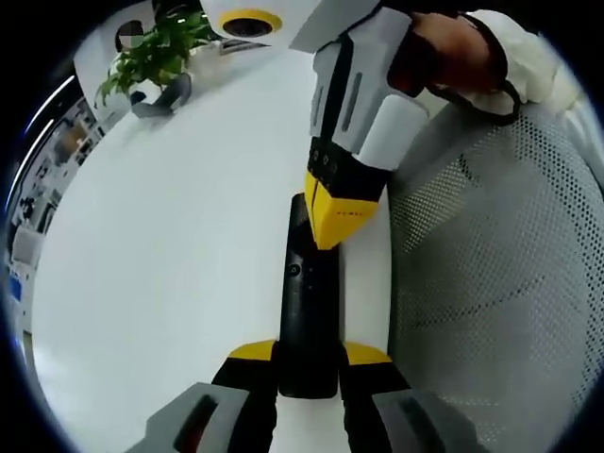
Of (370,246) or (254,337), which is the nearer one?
(254,337)

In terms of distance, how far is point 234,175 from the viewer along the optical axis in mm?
195

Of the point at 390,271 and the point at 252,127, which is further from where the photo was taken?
the point at 252,127

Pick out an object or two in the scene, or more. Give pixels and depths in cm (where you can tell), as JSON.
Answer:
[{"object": "mesh chair", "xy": [500, 283]}, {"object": "potted plant", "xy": [155, 57]}, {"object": "black remote control", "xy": [309, 311], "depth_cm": 12.2}, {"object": "desk", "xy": [170, 245], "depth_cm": 15.9}]

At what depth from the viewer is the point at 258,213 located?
0.171 metres

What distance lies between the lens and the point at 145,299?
13.5 centimetres

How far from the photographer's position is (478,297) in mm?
91

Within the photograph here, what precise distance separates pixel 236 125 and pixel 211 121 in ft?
0.226

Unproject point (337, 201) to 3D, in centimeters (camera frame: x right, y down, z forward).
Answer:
(1.1, -1.8, 8.8)

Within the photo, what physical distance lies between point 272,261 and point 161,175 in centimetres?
21.6

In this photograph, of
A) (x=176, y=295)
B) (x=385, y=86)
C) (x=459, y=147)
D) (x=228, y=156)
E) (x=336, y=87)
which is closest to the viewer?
(x=385, y=86)

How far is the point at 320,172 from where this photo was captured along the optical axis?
0.095 m

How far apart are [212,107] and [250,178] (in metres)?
0.264

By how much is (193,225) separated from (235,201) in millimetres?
48

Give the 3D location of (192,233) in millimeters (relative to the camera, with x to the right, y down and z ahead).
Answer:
(-114, -8, 164)

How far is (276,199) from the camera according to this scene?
17.8cm

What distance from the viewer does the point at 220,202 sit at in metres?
0.179

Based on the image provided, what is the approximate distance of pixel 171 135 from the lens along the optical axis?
258mm
